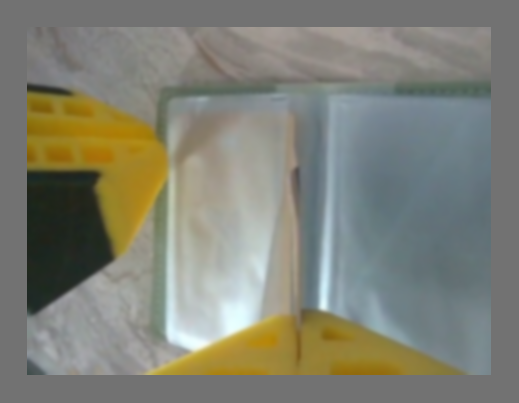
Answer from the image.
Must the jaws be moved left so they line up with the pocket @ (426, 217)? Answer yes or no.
no

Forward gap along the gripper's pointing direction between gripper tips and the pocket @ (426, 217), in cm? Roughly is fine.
about 5cm

